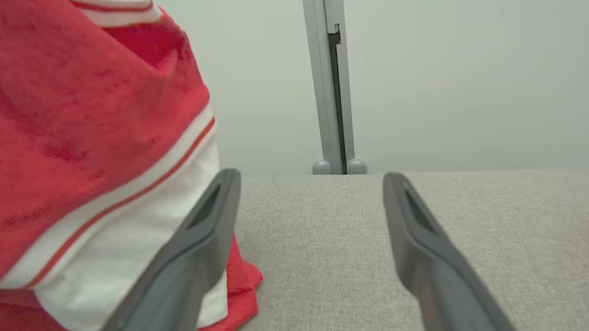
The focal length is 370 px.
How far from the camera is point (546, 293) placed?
0.746 feet

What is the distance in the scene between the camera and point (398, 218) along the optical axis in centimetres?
8.8

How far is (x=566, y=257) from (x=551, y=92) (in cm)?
43.9

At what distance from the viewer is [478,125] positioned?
2.067 feet

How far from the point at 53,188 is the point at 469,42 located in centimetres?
60.7

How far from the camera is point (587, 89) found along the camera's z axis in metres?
0.558

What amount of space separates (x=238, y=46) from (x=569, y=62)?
0.562 metres

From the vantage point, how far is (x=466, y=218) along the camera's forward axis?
31.2cm

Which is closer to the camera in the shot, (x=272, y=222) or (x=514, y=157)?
(x=272, y=222)

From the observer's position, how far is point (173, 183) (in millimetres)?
198

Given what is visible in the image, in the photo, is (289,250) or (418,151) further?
(418,151)

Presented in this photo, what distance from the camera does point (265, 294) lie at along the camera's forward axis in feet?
0.867

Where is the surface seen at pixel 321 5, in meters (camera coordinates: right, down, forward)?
(0.047, -0.274, 0.613)

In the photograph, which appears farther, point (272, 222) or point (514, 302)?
point (272, 222)

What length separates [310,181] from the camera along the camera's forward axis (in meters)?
0.437

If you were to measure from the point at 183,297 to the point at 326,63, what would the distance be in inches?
24.67

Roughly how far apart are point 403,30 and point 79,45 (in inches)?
21.42

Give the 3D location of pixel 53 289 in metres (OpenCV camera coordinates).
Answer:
(-0.112, 0.058, 0.173)

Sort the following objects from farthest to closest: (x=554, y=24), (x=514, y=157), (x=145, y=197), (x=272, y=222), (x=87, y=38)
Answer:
(x=514, y=157)
(x=554, y=24)
(x=272, y=222)
(x=145, y=197)
(x=87, y=38)

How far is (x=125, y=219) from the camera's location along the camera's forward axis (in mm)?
186

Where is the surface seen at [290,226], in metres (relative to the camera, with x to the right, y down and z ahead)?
(-0.004, 0.057, 0.341)

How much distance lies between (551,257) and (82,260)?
0.302 m

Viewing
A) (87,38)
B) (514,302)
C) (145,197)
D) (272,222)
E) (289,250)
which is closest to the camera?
(87,38)
